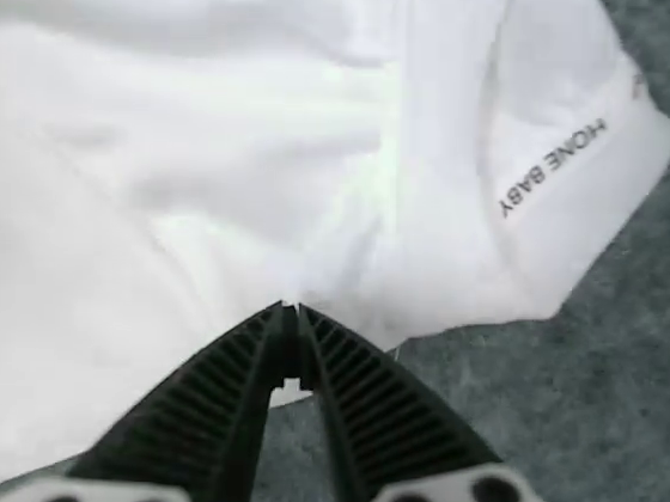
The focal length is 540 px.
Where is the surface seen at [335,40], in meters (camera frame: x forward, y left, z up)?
(0.121, 0.000, 0.047)

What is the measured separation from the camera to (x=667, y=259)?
0.15 metres

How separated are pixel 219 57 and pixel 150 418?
79 millimetres

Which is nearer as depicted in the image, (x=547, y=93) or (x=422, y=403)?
(x=422, y=403)

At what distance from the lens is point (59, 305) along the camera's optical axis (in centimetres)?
14.9

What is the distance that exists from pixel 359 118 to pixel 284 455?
0.353ft

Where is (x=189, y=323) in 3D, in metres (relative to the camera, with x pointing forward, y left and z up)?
(0.150, 0.040, -0.020)

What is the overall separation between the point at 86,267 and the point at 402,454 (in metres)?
0.10

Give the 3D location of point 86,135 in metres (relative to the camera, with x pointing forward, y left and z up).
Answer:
(0.130, 0.059, 0.028)

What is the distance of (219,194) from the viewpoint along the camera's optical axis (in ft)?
0.44

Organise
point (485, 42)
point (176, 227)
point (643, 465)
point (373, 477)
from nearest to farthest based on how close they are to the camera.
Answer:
point (373, 477) → point (485, 42) → point (176, 227) → point (643, 465)

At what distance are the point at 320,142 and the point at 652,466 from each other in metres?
0.15

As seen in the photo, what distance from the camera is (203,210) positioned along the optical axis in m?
0.14

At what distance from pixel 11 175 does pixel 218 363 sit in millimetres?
75

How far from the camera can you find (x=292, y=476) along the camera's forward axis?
0.577ft

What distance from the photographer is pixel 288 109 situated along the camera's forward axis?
12.7 cm

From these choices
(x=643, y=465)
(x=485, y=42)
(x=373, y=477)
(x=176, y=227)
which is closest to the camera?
(x=373, y=477)

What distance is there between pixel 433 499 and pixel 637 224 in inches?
4.07

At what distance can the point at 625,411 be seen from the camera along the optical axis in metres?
0.17

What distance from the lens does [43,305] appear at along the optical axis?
0.489 ft

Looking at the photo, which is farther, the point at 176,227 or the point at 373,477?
the point at 176,227

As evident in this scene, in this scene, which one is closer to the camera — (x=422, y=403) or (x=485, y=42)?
(x=422, y=403)

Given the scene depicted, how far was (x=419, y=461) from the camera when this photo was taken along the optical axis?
0.09 meters
